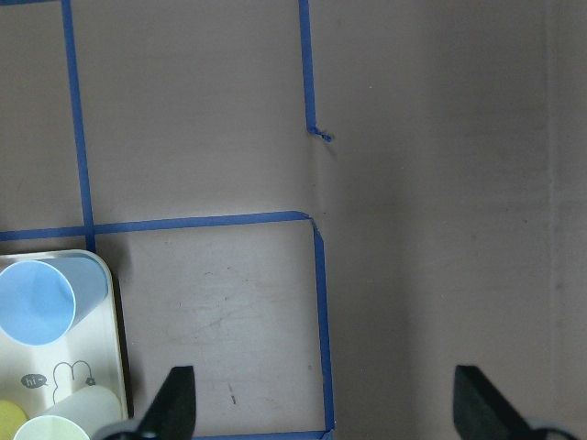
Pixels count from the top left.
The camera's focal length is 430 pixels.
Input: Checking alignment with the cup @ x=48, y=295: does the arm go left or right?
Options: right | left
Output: left
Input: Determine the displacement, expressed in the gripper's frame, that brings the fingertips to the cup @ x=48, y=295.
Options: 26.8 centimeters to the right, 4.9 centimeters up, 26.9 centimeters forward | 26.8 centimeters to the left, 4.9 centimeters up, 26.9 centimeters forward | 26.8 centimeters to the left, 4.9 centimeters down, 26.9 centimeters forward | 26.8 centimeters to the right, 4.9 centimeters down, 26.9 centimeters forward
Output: 26.8 centimeters to the left, 4.9 centimeters down, 26.9 centimeters forward
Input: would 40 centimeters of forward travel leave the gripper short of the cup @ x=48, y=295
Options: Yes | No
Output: No
